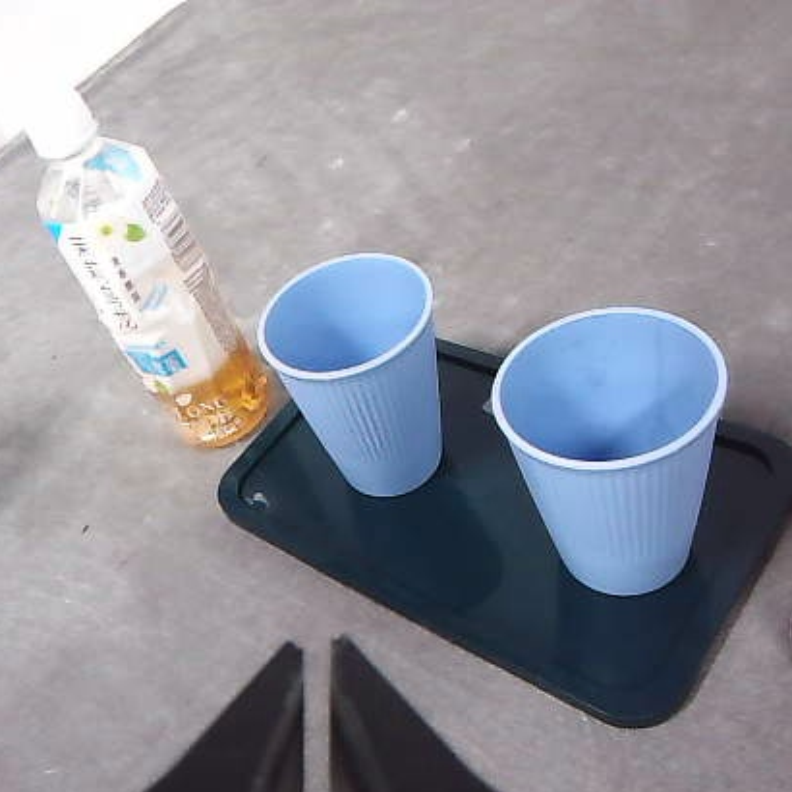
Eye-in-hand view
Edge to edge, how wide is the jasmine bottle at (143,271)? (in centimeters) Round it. That'd be about 6 cm.
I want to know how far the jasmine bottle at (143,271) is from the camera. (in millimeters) Approximately 441 mm.
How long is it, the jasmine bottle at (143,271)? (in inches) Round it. 8 in, roughly.
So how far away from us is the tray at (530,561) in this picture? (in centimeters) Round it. It's about 41 cm away.
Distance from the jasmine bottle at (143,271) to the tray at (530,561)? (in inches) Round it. The distance is about 9 in.
